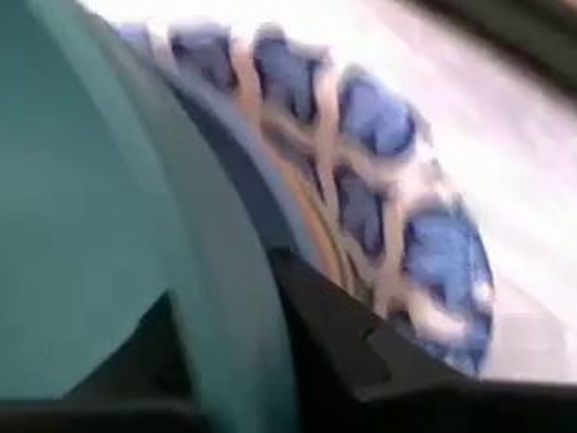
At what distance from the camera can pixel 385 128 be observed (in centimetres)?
15.4

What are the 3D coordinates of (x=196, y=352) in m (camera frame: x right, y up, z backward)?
(-0.010, -0.015, -0.065)

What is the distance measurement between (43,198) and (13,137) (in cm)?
1.5

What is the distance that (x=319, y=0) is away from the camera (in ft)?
0.73

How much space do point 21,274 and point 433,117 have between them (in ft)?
0.46

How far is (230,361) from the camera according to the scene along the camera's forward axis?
0.07 metres

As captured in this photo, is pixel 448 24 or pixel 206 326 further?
pixel 448 24

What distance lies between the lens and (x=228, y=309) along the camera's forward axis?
0.07 meters

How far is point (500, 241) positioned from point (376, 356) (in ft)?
0.45

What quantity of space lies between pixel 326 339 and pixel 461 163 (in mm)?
141

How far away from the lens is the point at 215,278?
6.8 centimetres

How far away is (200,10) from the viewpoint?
232 mm

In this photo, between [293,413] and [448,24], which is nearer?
[293,413]

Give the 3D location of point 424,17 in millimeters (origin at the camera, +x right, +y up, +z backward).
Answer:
(46, 69, -214)

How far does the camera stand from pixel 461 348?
0.15 m

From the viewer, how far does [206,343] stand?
0.07 meters

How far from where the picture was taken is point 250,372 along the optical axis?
0.07 meters

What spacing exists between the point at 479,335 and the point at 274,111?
7.6cm

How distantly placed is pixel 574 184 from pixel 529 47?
0.05 meters

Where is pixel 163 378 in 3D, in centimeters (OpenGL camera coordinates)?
(-1.3, -1.7, -6.2)

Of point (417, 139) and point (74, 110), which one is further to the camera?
point (417, 139)

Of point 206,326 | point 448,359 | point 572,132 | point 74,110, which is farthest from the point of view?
point 572,132

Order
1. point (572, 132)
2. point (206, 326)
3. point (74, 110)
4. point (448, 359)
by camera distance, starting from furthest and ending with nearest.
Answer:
point (572, 132), point (448, 359), point (74, 110), point (206, 326)
